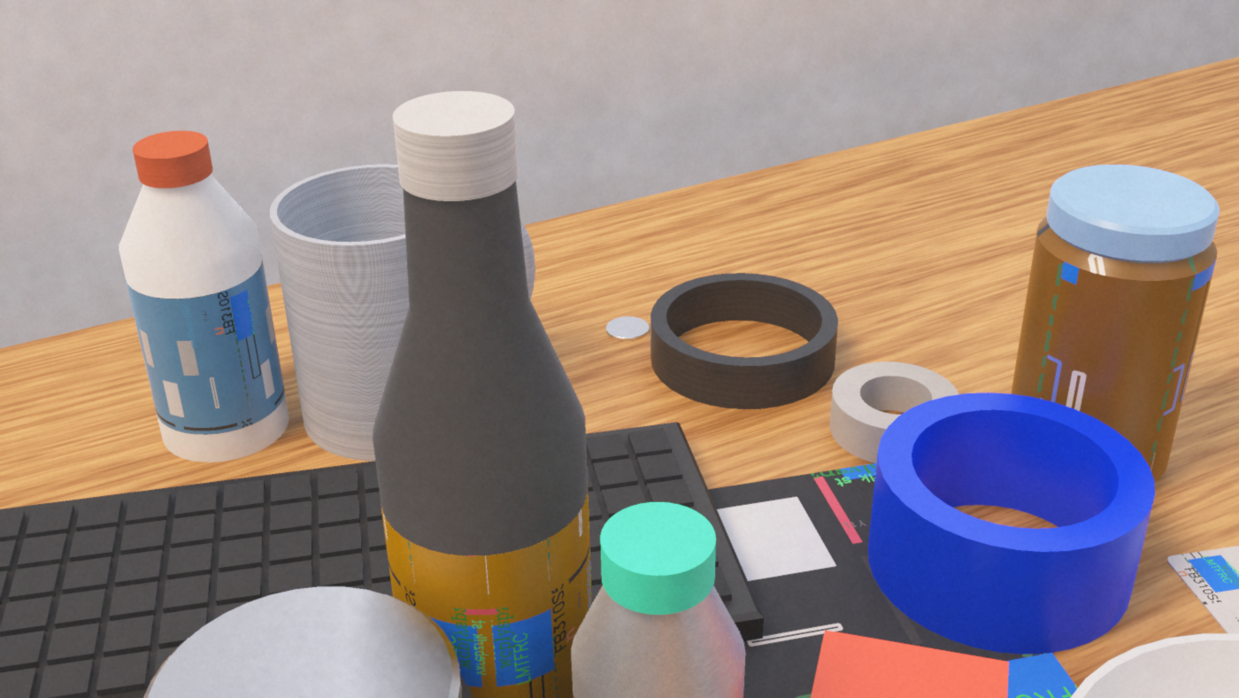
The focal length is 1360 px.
[INFO] 3D dist the coin at (627, 329) to the bottle at (480, 416) (centimetres): 34.9
[INFO] deeper of the bottle at (480, 416) and the coin at (627, 329): coin
[INFO] camera range to the point at (430, 171) (centimetres): 32.9
[INFO] sensor-to-point at (252, 321) distance (centimetres): 58.9
[INFO] the point at (257, 647) camera depth (centimetres): 36.2
[INFO] depth diff the point at (1198, 45) - the point at (388, 206) (centimetres): 56.3
[INFO] the point at (1008, 575) distance to camera (centimetres): 47.9
